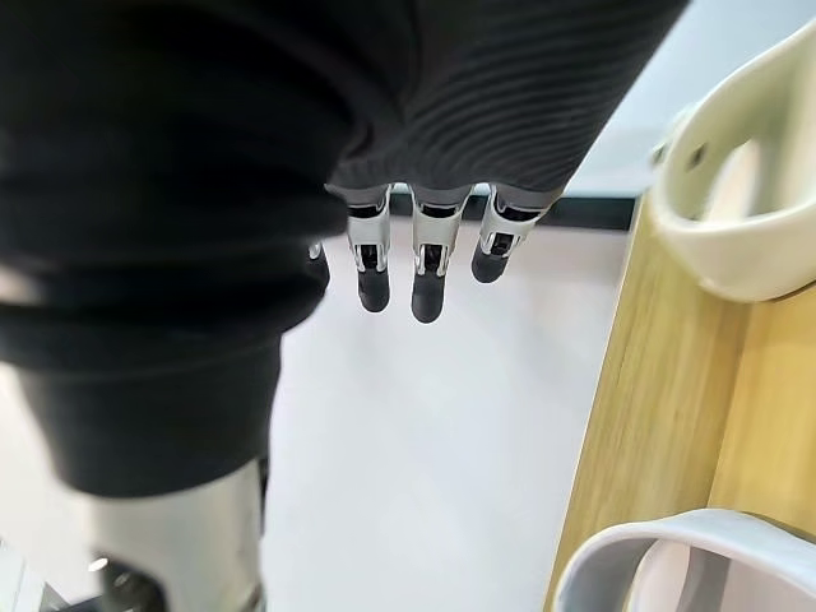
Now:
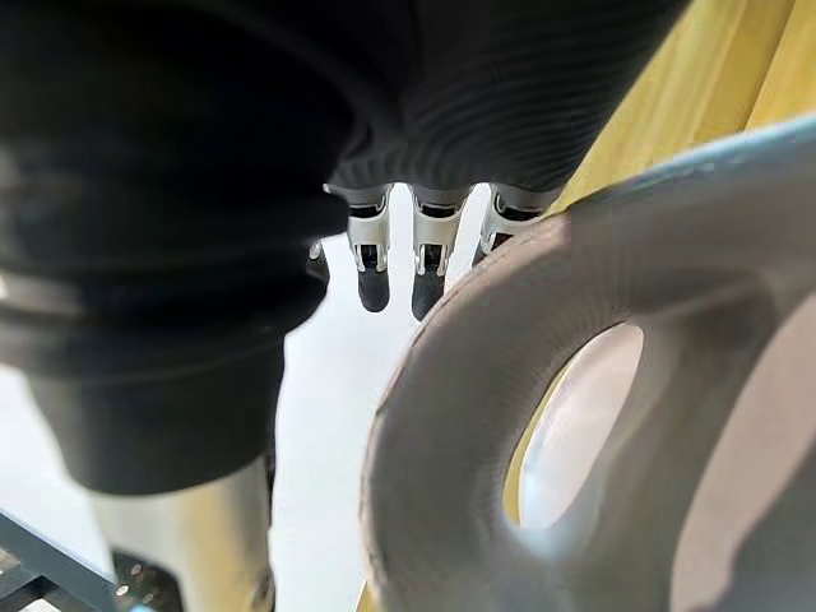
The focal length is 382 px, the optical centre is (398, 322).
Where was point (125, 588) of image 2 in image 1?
on the gripper
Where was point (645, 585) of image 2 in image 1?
out of view
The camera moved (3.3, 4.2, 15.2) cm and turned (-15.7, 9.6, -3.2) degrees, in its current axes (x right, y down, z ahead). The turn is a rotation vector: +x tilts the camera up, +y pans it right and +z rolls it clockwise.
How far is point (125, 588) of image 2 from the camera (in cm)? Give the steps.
Same point in image 1: it moves with the camera, so can't triangulate
Depth ≈ 5.9 cm
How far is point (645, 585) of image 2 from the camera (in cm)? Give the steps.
Same point in image 1: out of view, so can't triangulate
Depth ≈ 11.8 cm
